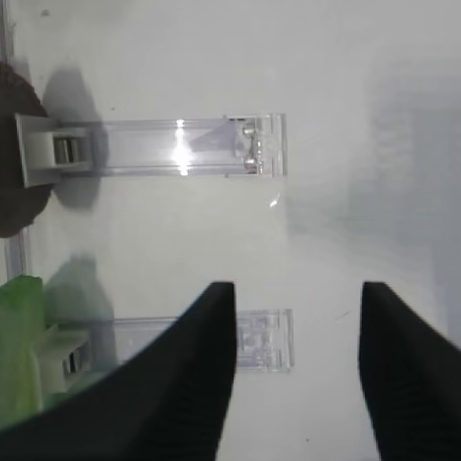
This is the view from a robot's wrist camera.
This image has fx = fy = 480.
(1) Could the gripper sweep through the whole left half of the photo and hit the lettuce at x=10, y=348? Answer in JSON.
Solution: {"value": "yes"}
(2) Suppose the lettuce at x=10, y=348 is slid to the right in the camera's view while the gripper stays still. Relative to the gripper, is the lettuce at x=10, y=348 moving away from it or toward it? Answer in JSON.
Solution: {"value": "toward it"}
